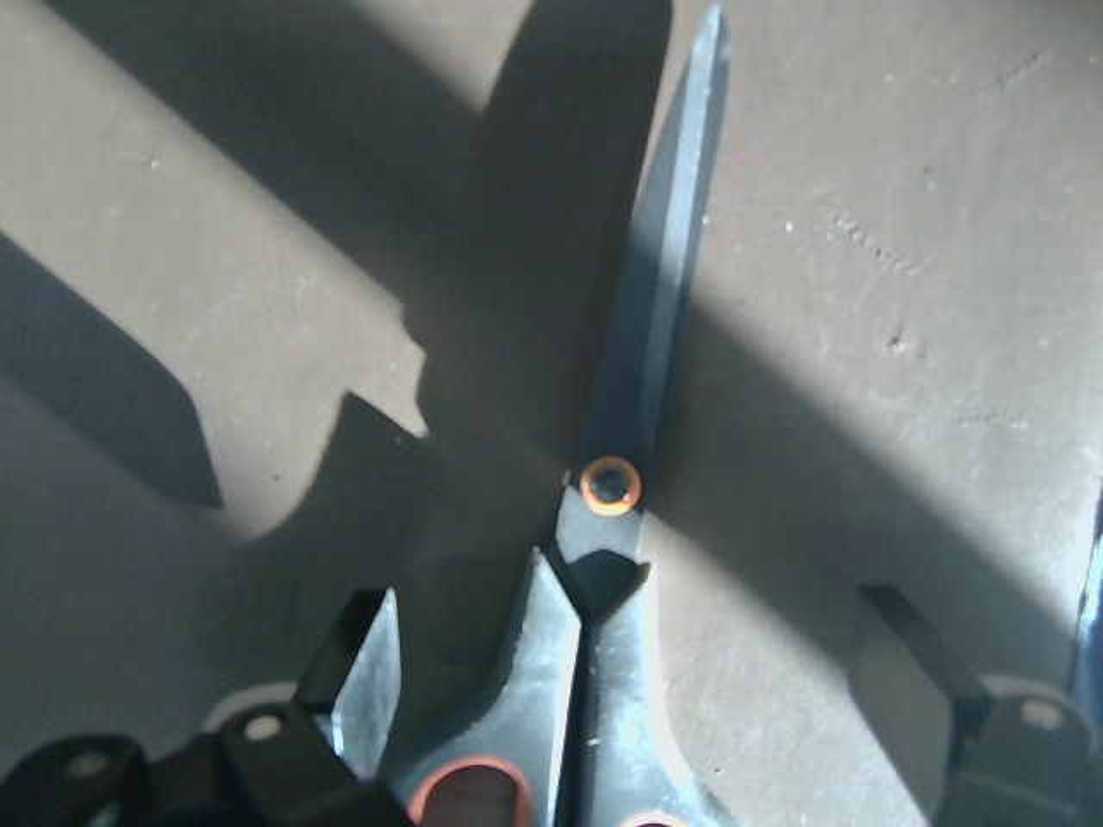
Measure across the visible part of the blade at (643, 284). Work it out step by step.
Real size ≈ 1.1 cm
Opposite edges: (621, 280), (686, 294)
Size in pixels = √((686 - 621)² + (294 - 280)²) = 66 px
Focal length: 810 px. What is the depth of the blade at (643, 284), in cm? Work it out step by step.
Distance from the camera = focal length × real size / size in pixels = 810 × 1.1 / 66 = 13.5 cm
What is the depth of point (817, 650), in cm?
15.2
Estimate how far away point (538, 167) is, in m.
0.141
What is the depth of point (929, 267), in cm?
14.0
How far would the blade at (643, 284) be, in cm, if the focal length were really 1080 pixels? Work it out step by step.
Distance from the camera = focal length × real size / size in pixels = 1080 × 1.1 / 66 = 18.0 cm
